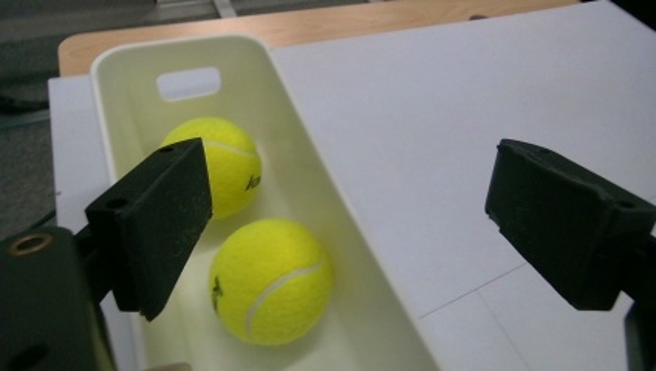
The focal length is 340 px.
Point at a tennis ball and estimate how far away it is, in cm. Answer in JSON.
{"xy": [269, 271], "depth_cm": 16.7}
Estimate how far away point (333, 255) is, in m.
0.187
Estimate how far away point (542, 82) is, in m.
0.405
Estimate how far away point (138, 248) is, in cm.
6.6
